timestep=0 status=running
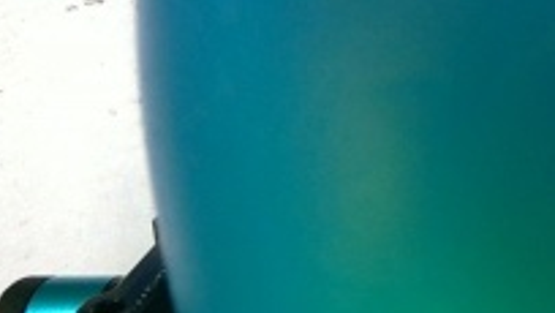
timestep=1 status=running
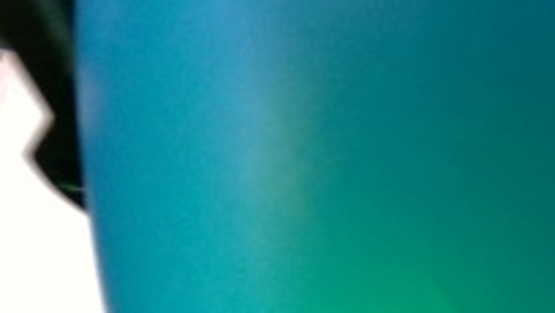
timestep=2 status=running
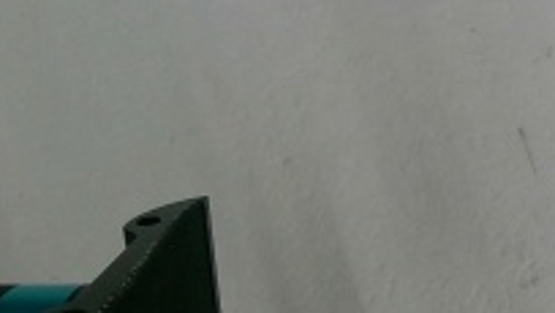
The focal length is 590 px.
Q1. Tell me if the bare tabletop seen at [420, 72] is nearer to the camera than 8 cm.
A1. No.

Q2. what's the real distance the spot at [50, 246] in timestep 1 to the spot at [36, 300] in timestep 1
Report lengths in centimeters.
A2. 2.2 cm.

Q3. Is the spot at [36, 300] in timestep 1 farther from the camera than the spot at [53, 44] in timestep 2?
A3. Yes.

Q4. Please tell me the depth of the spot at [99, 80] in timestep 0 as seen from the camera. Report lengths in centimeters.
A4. 25.5 cm.

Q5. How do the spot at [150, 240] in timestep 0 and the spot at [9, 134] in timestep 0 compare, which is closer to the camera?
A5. The spot at [150, 240] in timestep 0.

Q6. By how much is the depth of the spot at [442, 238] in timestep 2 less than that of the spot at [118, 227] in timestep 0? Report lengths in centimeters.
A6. 5.0 cm.

